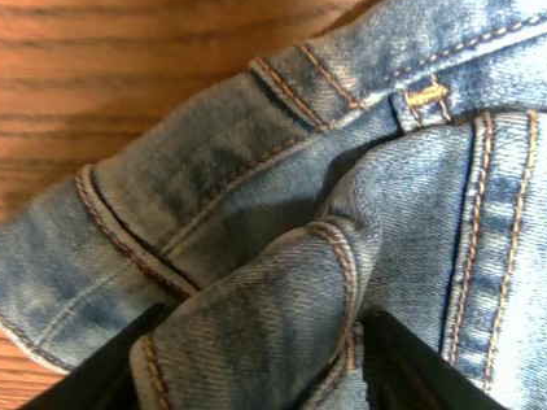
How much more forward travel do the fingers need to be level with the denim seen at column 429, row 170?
1.2cm
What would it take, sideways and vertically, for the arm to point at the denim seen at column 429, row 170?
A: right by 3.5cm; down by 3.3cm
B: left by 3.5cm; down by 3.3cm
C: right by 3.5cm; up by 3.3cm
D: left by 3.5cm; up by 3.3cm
C
